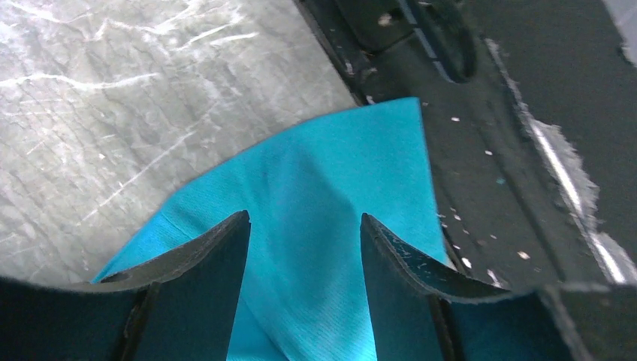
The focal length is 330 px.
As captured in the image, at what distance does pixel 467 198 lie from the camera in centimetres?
16.7

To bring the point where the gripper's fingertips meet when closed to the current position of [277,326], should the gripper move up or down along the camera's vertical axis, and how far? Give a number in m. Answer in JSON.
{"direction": "down", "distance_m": 0.060}

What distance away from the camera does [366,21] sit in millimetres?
153

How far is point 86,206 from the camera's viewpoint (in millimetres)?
180

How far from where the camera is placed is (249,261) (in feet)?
0.567

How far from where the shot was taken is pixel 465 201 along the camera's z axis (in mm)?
168

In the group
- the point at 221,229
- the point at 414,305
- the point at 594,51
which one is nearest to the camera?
the point at 414,305

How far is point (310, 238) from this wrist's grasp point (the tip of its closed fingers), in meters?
0.023

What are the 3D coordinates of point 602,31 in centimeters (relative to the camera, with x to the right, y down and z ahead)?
(13.3, -7.0, 14.9)

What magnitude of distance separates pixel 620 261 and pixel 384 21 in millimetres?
171

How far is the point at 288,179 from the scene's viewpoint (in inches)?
6.46

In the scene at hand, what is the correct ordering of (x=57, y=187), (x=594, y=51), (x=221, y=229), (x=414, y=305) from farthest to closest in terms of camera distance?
1. (x=57, y=187)
2. (x=594, y=51)
3. (x=221, y=229)
4. (x=414, y=305)

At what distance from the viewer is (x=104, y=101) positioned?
170mm

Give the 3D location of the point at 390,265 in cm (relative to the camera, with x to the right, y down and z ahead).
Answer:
(2.0, 2.2, 8.8)

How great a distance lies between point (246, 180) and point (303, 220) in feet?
0.116

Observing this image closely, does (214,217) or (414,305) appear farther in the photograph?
(214,217)

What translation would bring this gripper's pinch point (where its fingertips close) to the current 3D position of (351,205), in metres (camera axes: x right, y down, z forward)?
(0.023, -0.006, 0.015)

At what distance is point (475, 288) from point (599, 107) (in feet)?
0.477

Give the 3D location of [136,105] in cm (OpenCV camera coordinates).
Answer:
(-9.6, -4.0, 17.0)

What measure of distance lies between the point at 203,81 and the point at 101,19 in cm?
6.1

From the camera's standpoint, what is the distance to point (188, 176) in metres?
0.174

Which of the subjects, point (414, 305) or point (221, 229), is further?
point (221, 229)

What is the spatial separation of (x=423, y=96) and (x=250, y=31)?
0.302 ft

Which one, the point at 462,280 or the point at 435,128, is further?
the point at 435,128

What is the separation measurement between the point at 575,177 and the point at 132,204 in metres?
0.232

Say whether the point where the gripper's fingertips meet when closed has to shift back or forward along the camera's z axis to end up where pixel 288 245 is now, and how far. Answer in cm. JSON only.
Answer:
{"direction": "forward", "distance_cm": 2.0}

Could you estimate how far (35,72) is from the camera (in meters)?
0.170
